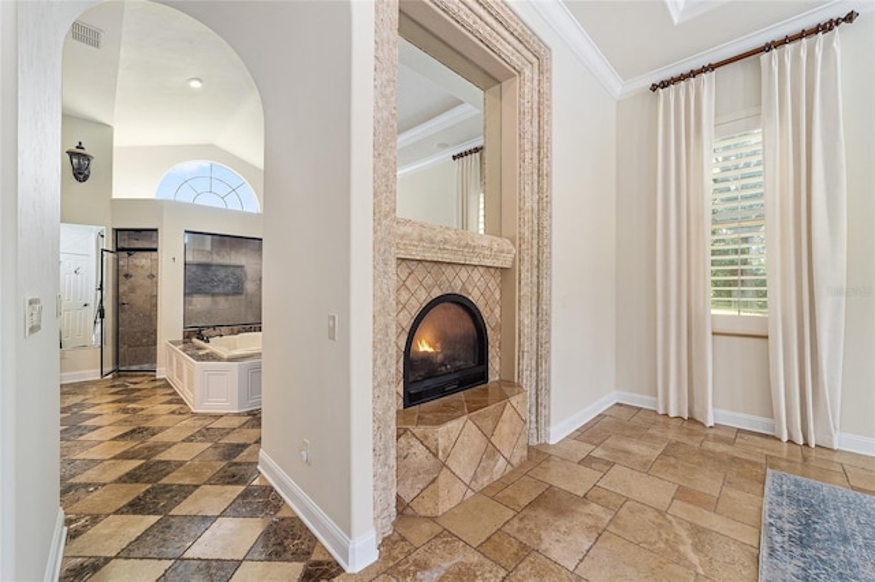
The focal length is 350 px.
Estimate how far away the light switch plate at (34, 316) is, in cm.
121.3
